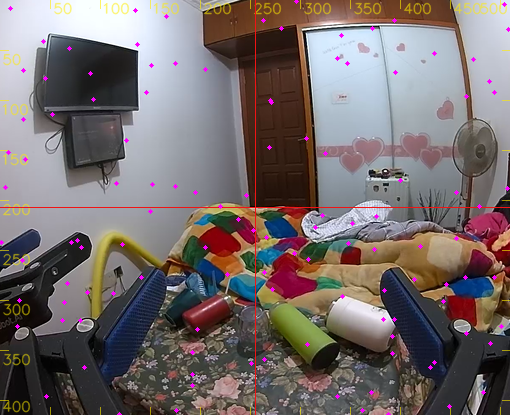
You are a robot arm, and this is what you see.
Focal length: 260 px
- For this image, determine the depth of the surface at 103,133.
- I'd say 4.3 feet.
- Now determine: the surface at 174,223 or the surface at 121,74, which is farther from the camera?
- I think the surface at 174,223.
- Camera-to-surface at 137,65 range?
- Approximately 4.9 feet.
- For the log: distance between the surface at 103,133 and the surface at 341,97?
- Just about 6.3 feet.
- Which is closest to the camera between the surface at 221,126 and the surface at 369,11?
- The surface at 369,11 is nearer.
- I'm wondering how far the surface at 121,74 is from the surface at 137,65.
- 0.6 feet or so.
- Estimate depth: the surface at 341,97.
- Somewhere near 6.9 feet.
